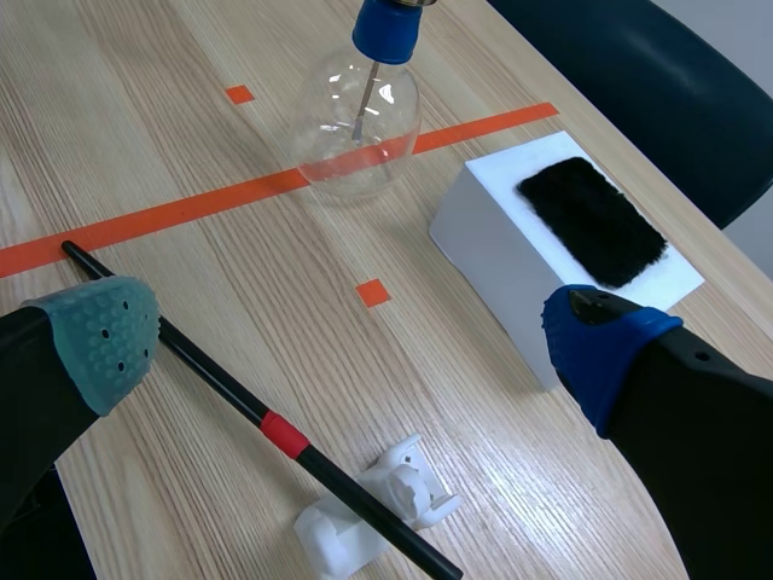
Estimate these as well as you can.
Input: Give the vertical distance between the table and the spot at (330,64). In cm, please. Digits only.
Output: 8.5
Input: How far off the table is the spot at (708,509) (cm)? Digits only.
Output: 22.6
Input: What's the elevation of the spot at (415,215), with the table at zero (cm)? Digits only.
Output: 0.0
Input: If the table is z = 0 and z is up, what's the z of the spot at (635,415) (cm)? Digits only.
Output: 21.8
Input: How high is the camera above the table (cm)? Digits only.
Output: 28.7
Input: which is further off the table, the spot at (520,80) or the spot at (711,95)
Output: spot at (711,95)
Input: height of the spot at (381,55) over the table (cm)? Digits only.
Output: 11.6
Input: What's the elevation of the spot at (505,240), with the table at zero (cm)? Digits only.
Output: 6.1
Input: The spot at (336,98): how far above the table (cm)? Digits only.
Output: 7.8
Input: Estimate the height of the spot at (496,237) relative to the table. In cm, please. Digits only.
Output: 5.6
